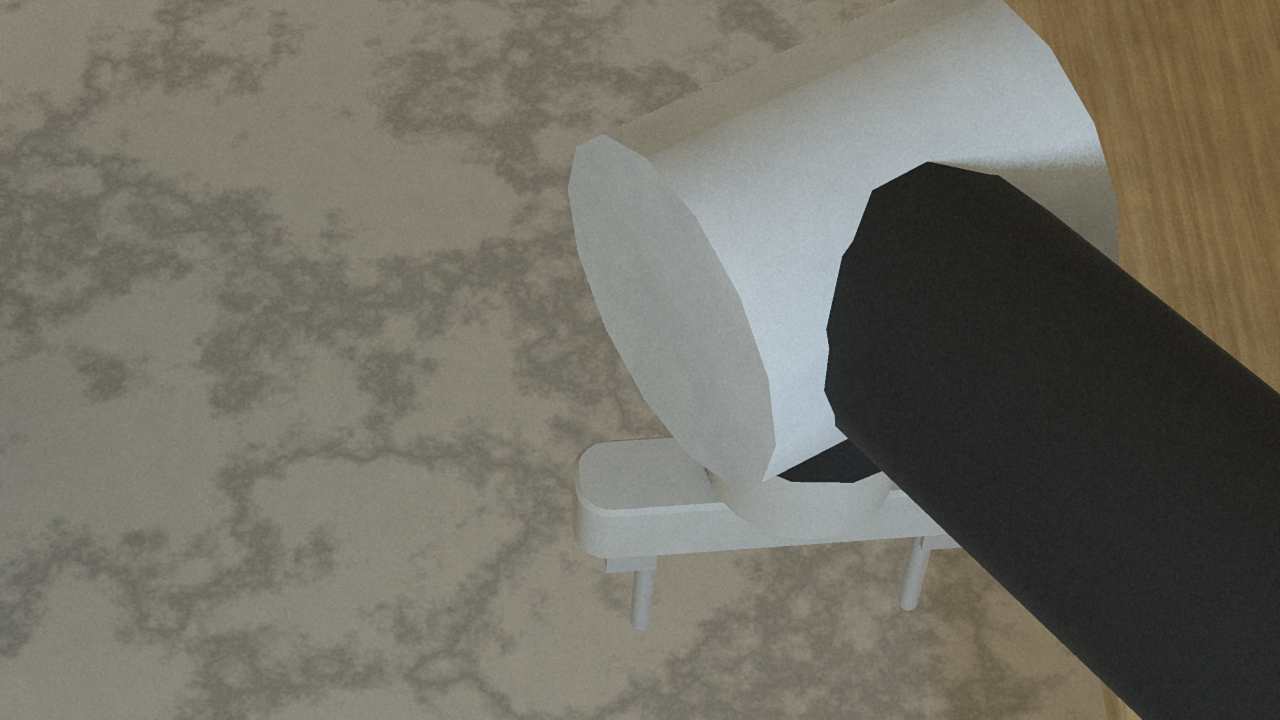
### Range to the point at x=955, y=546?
Approximately 94.8 cm

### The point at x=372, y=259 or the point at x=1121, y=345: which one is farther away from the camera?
The point at x=372, y=259

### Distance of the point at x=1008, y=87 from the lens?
Approximately 77.5 cm

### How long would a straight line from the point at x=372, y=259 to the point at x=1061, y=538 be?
Approximately 150.6 cm

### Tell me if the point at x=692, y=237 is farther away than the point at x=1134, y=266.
No

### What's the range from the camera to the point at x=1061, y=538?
Approximately 68.4 cm

